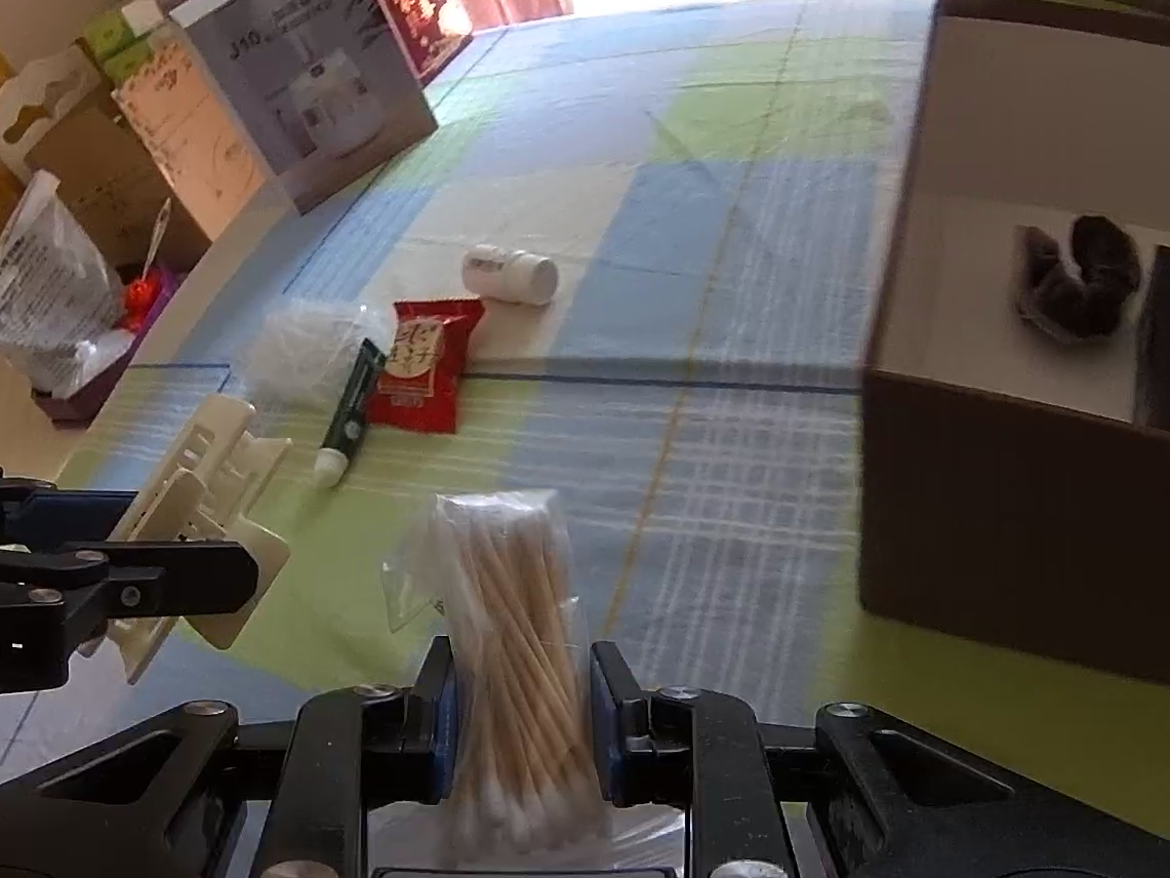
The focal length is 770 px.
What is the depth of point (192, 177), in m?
1.12
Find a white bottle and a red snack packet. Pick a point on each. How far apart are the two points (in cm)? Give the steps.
White bottle: pixel (493, 272), depth ≈ 37.9 cm
Red snack packet: pixel (413, 397), depth ≈ 36.2 cm
Difference in the image plane ≈ 7.5 cm
Depth difference = 37.9 − 36.2 = 1.7 cm
Total distance = √(difference in the image plane² + depth difference²) = √(7.5² + 1.7²) = 7.7 cm
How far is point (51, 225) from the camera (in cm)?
99.6
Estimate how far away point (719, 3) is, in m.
0.56
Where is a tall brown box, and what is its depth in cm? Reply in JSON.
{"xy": [1023, 517], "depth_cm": 15.6}
